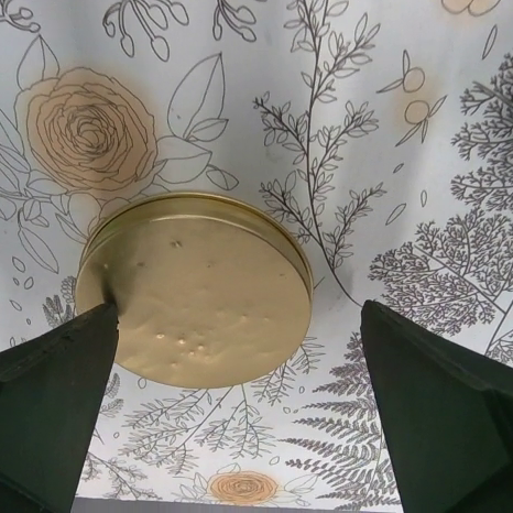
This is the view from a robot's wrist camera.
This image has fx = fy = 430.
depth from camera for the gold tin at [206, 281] The camera is 14 centimetres from the gold tin at [206, 281].
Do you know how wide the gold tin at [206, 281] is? My estimate is 8 centimetres.
